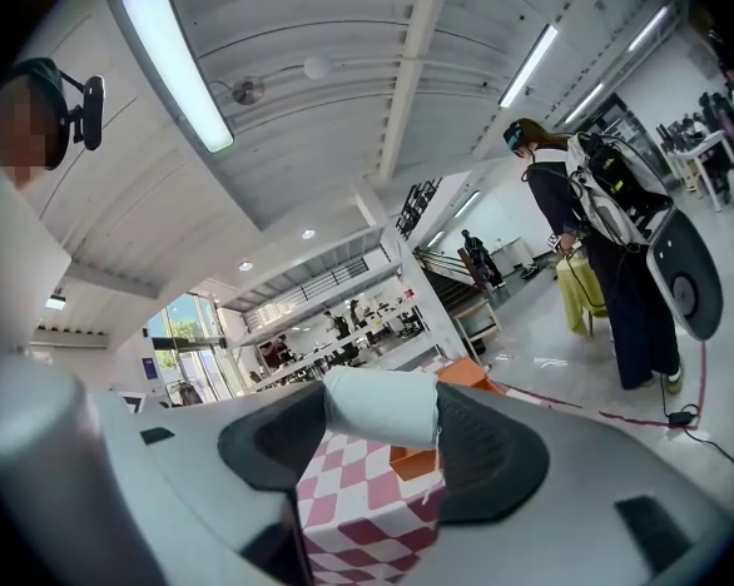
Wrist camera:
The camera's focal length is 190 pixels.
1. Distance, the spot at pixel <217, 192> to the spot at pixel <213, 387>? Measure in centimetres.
608
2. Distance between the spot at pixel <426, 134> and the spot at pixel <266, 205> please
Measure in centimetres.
238
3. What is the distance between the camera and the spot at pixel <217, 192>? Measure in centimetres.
140
